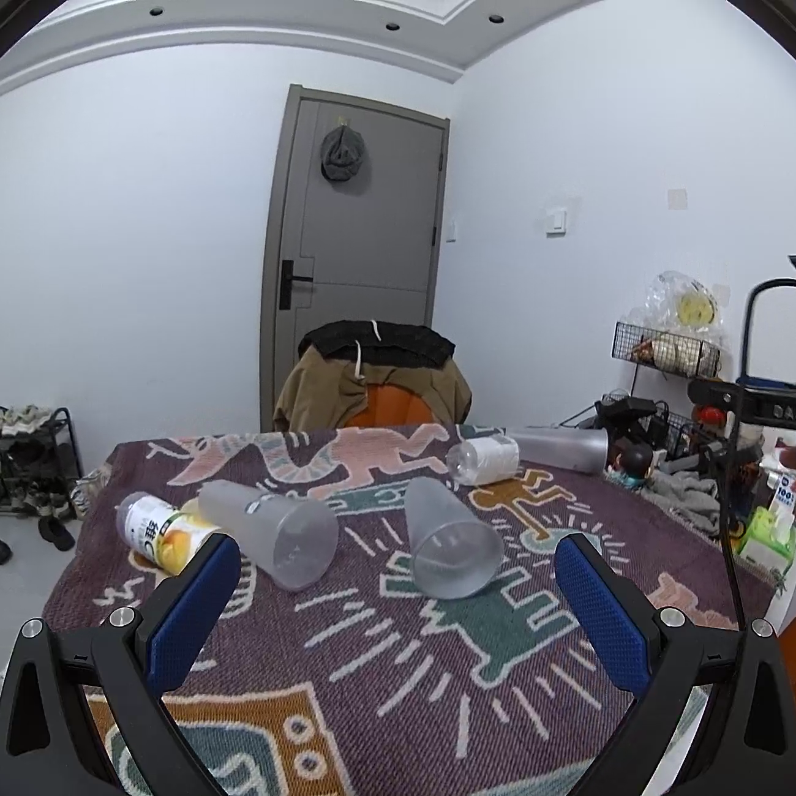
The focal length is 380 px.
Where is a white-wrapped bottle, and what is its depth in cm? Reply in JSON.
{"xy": [484, 460], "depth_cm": 51.9}
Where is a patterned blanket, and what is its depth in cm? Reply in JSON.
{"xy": [331, 662], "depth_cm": 24.5}
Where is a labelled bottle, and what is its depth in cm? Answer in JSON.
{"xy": [166, 536], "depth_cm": 27.8}
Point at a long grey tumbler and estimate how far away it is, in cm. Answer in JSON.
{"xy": [561, 447], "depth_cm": 60.8}
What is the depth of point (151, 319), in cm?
138.8
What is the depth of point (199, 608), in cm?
7.8
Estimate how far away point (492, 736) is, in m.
0.19
